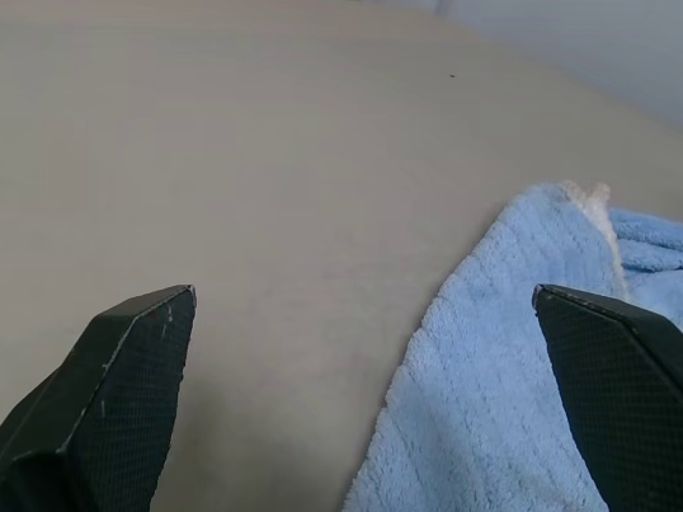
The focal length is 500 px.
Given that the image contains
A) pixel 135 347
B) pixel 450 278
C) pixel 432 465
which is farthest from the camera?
pixel 450 278

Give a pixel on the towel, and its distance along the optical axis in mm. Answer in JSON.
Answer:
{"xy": [508, 400], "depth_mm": 177}

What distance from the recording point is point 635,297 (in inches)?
9.51

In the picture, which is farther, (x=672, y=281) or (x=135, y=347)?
(x=672, y=281)

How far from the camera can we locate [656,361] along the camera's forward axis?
69 mm

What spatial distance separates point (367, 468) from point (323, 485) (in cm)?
1.4

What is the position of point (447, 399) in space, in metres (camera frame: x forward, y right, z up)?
(0.168, 0.035, -0.048)

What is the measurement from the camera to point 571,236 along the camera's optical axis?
10.14 inches

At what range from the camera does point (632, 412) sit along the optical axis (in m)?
0.07

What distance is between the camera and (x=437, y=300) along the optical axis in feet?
0.68

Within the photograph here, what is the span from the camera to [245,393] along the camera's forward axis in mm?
161

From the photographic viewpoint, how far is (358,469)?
0.494ft

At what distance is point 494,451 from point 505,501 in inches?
0.62

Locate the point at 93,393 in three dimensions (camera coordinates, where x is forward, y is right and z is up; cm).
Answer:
(6.0, -3.1, -1.7)

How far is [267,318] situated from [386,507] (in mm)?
83

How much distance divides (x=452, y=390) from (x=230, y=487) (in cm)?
8.0

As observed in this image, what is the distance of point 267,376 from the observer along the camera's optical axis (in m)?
0.17

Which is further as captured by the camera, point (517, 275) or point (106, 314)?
point (517, 275)
